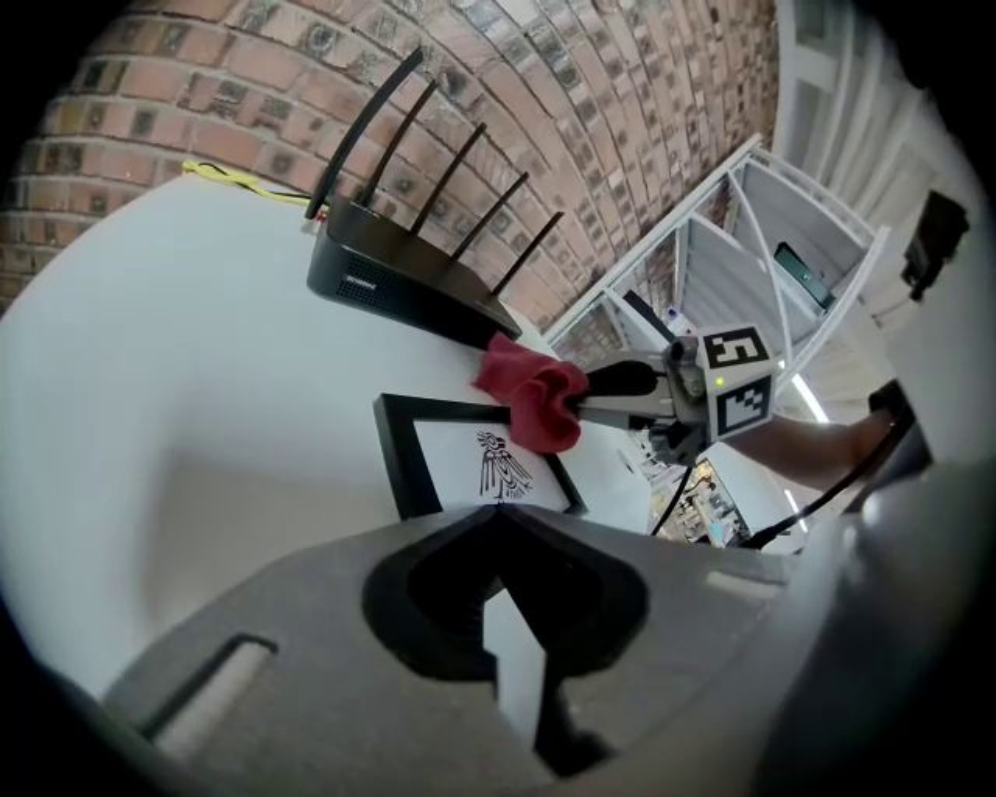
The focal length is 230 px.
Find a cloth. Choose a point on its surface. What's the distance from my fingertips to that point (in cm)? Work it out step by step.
Where the fingertips would meet: pixel (511, 500), depth ≈ 11.0 cm
Cloth: pixel (529, 389), depth ≈ 20.6 cm
Forward = object depth - fingertip depth = 20.6 - 11.0 = 9.6 cm
Right of the fingertips ≈ 2.2 cm
Down from the fingertips ≈ -5.5 cm
Total distance = √(forward² + right² + down²) = √(9.6² + 2.2² + (-5.5)²) = 11.3 cm
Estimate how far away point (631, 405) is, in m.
0.200
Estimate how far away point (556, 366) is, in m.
0.211
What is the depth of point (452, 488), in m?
0.119
